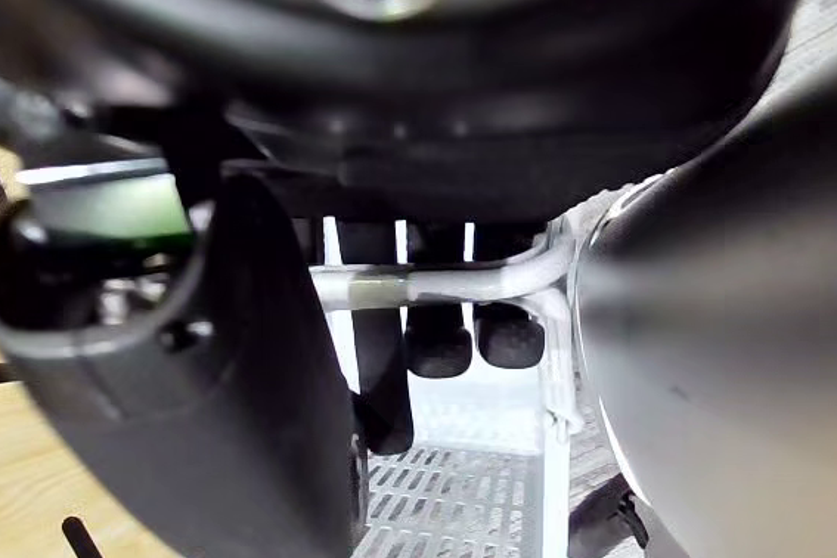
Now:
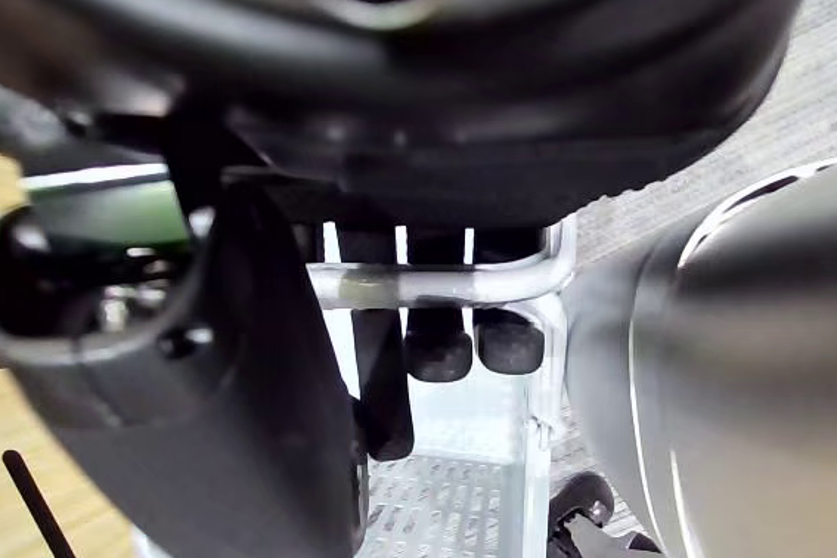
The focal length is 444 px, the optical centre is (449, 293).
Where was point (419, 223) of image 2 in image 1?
on the gripper
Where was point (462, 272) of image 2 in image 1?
moved
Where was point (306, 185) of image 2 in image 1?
on the gripper
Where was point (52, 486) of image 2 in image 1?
hidden
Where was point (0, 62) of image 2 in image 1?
on the gripper
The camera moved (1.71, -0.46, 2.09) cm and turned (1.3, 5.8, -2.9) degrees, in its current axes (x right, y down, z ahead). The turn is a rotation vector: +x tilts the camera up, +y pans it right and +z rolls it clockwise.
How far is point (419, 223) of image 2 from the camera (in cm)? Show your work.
Same point in image 1: it moves with the camera, so can't triangulate
Estimated depth ≈ 8.4 cm
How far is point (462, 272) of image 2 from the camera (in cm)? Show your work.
Same point in image 1: it moved, so can't triangulate
Estimated depth ≈ 10.1 cm
